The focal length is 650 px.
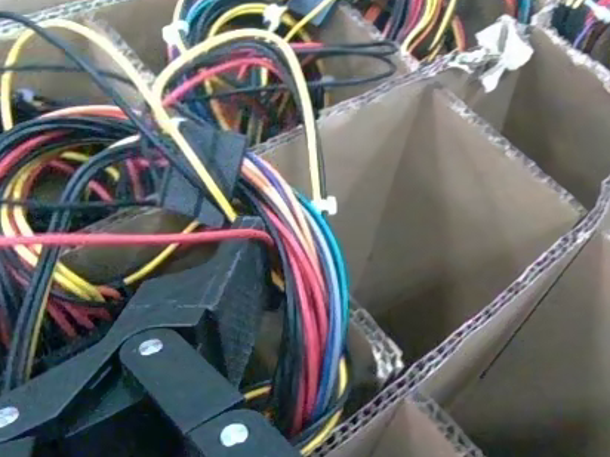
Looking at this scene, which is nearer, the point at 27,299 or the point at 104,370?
the point at 104,370

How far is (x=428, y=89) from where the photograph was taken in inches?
9.06

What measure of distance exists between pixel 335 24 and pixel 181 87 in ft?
0.242

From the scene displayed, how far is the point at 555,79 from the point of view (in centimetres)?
26.0

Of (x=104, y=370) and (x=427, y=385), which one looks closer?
(x=104, y=370)

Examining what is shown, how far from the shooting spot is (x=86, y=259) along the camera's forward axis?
0.177 m

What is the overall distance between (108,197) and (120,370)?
8.3 centimetres

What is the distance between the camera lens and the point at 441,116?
0.230 metres

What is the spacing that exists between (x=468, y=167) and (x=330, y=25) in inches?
3.06

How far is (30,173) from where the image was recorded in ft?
0.620

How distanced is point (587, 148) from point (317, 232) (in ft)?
0.512

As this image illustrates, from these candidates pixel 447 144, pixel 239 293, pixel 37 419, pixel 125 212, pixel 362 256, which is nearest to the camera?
pixel 37 419

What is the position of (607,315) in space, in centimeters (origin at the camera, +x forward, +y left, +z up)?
(21.3, -10.6, -3.1)

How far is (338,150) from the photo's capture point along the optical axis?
223 millimetres

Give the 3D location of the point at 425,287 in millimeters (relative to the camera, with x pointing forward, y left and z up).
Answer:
(281, -54, -26)

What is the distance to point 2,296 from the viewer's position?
0.163 metres

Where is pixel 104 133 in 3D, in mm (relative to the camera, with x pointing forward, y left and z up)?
(194, 55, 27)

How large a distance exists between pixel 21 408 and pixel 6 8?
0.156m

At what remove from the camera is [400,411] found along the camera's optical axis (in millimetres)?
154

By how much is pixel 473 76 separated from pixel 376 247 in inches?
3.56

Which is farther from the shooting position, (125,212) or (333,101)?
(333,101)

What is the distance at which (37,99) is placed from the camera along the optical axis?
0.727ft

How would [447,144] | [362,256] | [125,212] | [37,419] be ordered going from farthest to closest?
[362,256] > [447,144] > [125,212] > [37,419]
